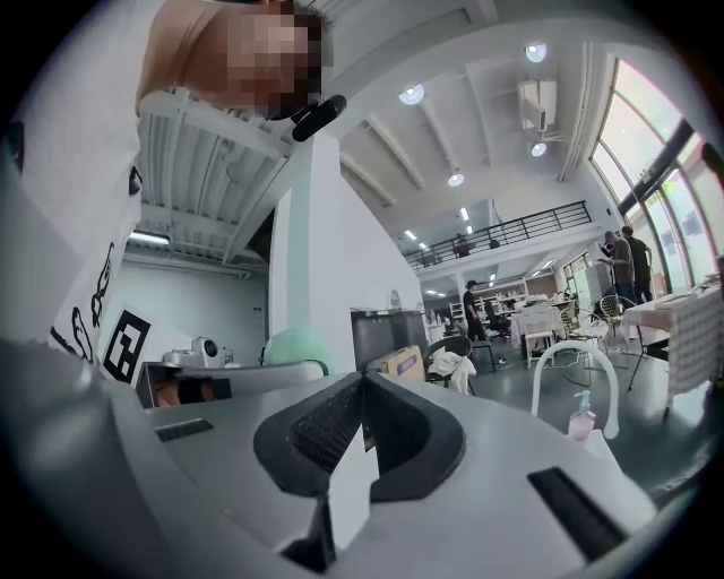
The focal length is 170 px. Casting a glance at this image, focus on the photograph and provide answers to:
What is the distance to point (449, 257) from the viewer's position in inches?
230.83

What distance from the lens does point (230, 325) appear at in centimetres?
301.5

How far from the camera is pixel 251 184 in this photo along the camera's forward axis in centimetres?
162.4

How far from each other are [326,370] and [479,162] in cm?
677.2

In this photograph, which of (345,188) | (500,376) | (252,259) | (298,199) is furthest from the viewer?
(252,259)

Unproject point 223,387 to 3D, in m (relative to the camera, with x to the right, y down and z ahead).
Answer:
(-0.084, 0.060, 0.078)

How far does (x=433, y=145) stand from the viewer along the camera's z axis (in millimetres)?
3955

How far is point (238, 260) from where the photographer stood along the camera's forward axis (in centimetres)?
306.4

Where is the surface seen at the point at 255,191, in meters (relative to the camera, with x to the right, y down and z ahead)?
(-1.312, -1.176, 1.728)

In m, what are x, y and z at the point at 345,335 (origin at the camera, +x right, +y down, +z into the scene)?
(-0.081, 0.221, 0.783)

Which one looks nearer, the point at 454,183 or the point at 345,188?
the point at 345,188

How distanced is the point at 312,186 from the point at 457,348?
1740mm

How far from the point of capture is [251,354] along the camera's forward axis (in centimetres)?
317.2

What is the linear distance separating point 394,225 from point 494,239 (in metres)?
3.629

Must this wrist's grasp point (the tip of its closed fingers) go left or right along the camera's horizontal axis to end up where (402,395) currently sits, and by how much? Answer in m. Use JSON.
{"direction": "right", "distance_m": 0.027}

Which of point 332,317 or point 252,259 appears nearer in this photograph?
point 332,317

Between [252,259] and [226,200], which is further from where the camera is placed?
[252,259]

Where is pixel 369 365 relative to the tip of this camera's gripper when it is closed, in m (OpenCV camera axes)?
(0.047, 0.434, 0.913)

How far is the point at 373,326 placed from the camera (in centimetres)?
126.1

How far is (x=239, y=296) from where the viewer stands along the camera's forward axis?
10.799ft

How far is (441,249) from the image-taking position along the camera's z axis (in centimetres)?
600.4

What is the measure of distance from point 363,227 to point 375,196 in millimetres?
3589

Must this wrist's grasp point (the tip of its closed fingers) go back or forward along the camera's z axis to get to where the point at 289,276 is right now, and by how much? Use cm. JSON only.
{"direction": "forward", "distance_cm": 70.3}

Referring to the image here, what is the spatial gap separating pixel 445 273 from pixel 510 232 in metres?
2.538

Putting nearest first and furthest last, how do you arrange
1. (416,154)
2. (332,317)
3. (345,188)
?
(332,317) < (345,188) < (416,154)

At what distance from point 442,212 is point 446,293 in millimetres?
2924

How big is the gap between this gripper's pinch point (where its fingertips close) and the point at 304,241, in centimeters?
73.9
